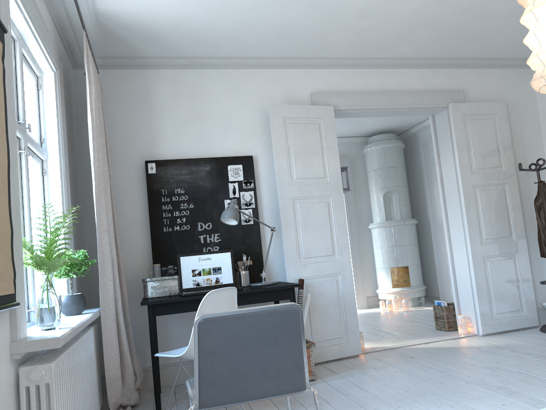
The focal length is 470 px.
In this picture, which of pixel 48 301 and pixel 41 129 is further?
pixel 41 129

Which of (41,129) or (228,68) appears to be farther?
(228,68)

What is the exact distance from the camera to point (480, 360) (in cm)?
376

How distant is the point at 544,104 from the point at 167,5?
4065mm

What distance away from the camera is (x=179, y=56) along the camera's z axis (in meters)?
4.19

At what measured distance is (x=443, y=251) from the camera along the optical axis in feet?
23.5

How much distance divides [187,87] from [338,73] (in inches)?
58.7

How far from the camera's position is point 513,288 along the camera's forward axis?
475 centimetres

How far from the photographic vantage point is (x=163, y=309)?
3.33m

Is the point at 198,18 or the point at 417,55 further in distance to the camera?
the point at 417,55

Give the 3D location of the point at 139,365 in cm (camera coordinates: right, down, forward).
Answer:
(-105, 119, 372)

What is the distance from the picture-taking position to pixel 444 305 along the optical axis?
16.7 feet

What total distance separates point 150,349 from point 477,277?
3.17 meters

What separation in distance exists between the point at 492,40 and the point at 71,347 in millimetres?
4451

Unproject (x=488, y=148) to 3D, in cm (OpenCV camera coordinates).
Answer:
(222, -67, 487)

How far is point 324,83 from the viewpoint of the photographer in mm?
4610

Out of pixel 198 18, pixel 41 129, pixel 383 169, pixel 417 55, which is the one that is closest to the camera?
pixel 41 129

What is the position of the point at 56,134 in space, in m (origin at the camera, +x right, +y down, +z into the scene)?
(-1.43, -0.52, 3.12)

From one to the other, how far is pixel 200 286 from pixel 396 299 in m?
4.21

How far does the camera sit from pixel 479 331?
470cm

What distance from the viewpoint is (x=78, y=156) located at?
3.98 m

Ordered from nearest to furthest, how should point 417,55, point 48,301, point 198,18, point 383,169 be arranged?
1. point 48,301
2. point 198,18
3. point 417,55
4. point 383,169

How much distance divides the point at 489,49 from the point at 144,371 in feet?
14.6
